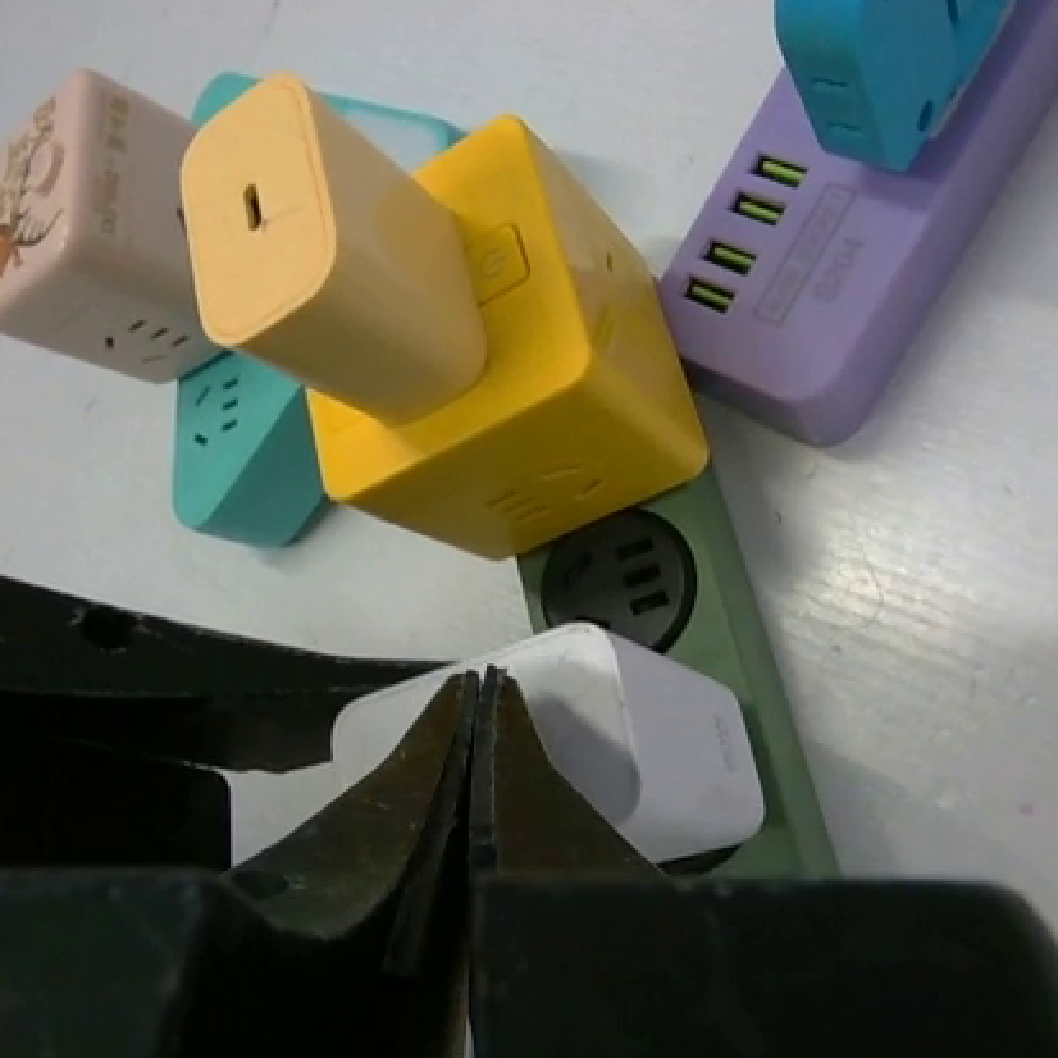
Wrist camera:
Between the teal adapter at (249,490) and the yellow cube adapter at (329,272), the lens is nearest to the yellow cube adapter.
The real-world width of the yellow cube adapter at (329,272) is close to 0.058 m.
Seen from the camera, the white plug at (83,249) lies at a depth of 0.239 m.
